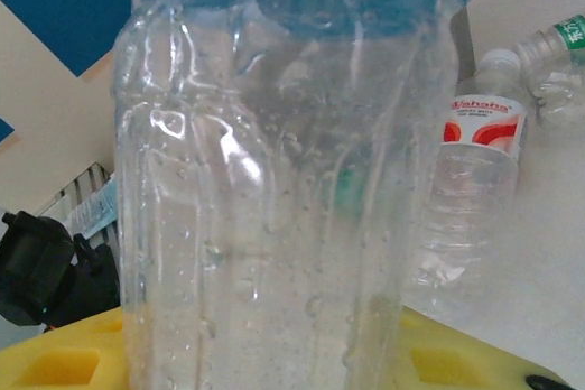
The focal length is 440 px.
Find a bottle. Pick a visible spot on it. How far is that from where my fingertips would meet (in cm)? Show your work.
Where the fingertips would meet: pixel (251, 325), depth ~ 9.4 cm
Bottle: pixel (485, 129), depth ~ 30.3 cm
Forward = object depth - fingertip depth = 30.3 - 9.4 = 20.9 cm
Right of the fingertips ~ 16.5 cm
Down from the fingertips ~ -6.0 cm
Straight-line distance = sqrt(forward**2 + right**2 + down**2) = sqrt(20.9**2 + 16.5**2 + (-6.0)**2) = 27.3 cm
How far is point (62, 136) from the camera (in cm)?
69.1
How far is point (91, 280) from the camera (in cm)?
47.1
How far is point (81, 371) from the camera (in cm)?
6.6
